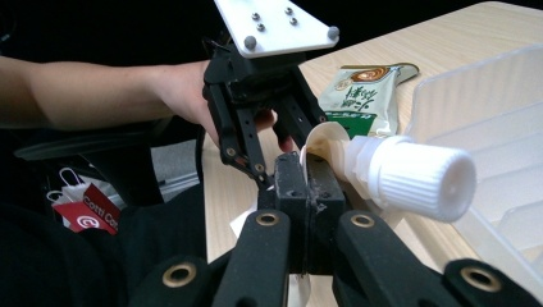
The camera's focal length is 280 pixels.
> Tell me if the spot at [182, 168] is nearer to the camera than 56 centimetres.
No.
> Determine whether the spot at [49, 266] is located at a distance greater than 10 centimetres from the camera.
Yes.
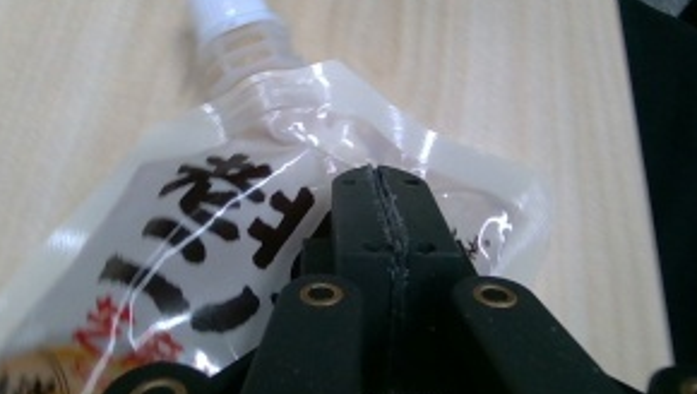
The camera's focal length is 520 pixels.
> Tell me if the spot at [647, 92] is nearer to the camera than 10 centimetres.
No.
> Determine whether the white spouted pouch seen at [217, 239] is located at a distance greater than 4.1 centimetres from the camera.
Yes.
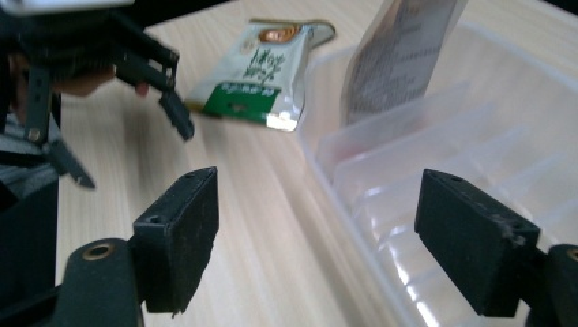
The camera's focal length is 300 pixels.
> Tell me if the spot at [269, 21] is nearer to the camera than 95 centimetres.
Yes.
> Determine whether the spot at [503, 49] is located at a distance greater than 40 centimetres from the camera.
No.
